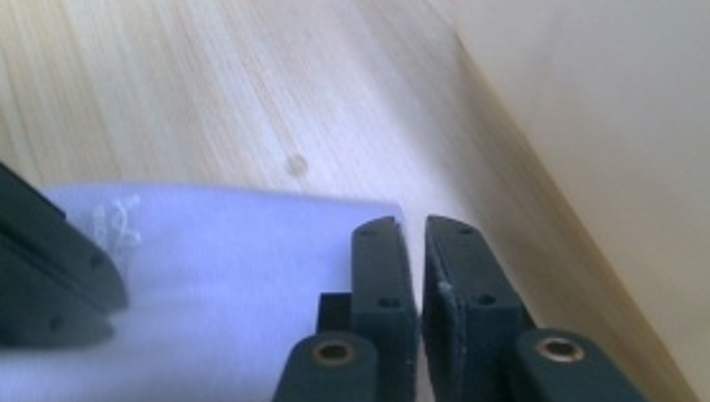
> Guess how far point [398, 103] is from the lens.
About 6 in
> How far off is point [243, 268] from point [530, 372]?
About 2 in
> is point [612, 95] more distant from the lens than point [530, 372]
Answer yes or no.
Yes
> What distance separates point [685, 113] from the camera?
About 3 in
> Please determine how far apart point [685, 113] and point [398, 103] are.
About 3 in
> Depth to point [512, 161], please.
About 6 in
